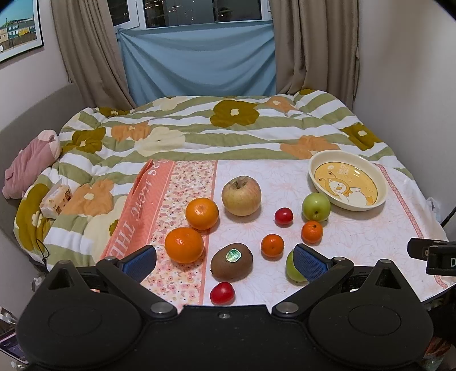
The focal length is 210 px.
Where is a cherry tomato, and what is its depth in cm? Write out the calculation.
Pixel: (222, 293)
Endpoints: (209, 293), (235, 293)
Apparent span = 235 - 209 = 26 px
True span ≈ 3.6 cm
Depth = focal length * true span / apparent span = 210 * 3.6 / 26 = 29.1 cm
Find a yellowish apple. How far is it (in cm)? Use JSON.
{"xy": [241, 195], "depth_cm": 36.1}
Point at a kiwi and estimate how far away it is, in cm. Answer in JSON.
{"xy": [231, 262], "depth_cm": 29.4}
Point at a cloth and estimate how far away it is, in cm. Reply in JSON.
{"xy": [356, 228], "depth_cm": 35.2}
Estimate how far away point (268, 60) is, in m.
1.335
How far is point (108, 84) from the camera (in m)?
1.248
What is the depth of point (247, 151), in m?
0.857
